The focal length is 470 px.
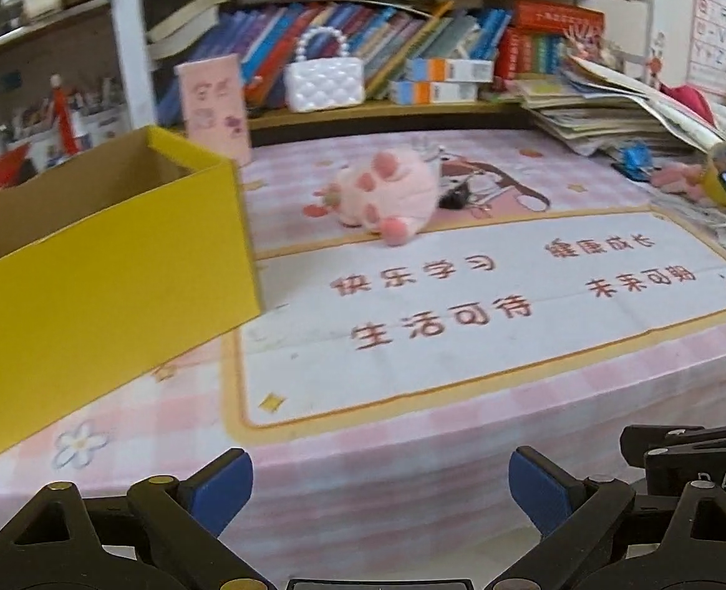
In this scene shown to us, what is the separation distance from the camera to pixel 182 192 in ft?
0.83

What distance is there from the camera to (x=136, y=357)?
27.9cm

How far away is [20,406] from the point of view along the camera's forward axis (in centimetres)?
23.1

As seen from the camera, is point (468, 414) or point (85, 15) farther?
point (85, 15)

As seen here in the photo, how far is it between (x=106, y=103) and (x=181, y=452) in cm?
81.0

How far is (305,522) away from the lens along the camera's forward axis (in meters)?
0.25

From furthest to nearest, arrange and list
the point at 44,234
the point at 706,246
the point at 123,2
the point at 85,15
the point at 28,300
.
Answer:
the point at 85,15, the point at 123,2, the point at 706,246, the point at 44,234, the point at 28,300

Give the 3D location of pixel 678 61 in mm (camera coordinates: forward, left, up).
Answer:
(1034, -924, 734)

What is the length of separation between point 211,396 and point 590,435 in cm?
24.2

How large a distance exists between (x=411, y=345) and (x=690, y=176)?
0.51 m

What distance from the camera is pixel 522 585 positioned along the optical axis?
56 millimetres

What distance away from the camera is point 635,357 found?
0.28m

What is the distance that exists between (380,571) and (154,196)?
11.39 inches

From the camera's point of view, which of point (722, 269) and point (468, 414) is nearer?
point (468, 414)

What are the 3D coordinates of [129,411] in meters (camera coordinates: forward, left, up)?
(0.260, 0.148, -0.070)

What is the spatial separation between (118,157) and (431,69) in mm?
539

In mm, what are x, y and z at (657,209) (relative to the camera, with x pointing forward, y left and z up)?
(492, -364, 115)

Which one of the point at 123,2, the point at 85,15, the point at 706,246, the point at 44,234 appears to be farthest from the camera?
the point at 85,15

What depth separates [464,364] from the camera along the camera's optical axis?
0.939ft

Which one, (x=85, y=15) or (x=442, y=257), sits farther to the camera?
(x=85, y=15)

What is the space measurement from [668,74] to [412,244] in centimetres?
123.7

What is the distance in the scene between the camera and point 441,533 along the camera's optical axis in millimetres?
279

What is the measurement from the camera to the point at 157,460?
0.756 ft
